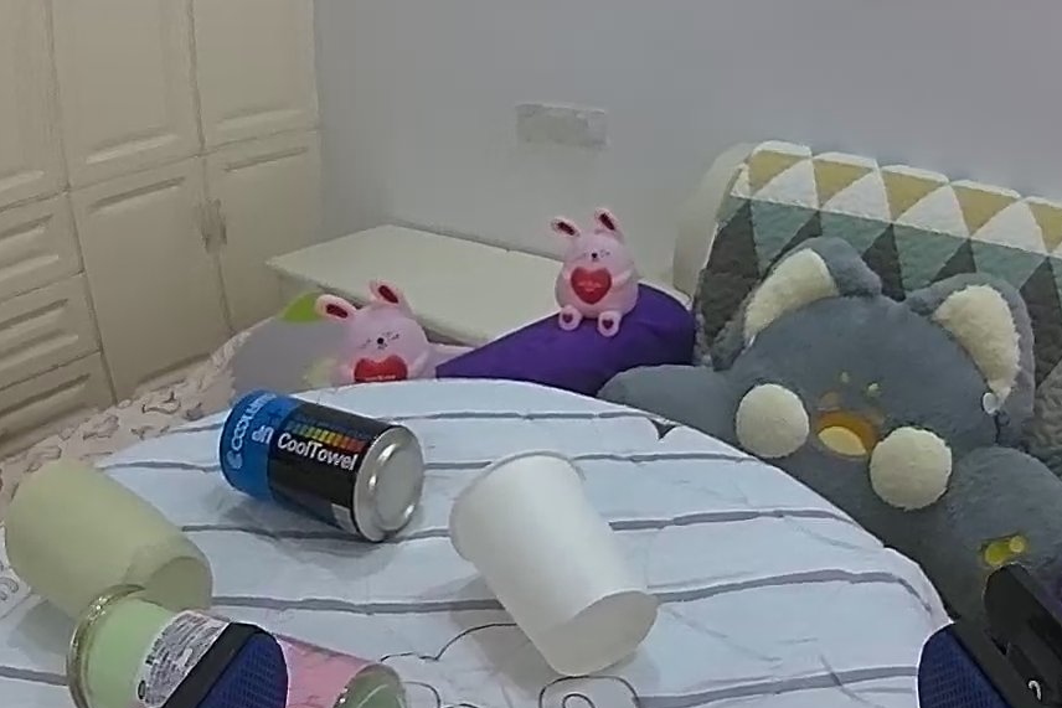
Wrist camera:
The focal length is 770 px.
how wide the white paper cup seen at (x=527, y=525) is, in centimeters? I'd put it at 6 cm.
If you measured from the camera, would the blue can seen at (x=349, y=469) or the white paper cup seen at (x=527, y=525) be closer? The white paper cup, by the look of it.
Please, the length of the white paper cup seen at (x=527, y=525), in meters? Best guess, 0.10 m.
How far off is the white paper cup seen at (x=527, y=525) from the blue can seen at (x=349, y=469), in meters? Roughly 0.11 m.
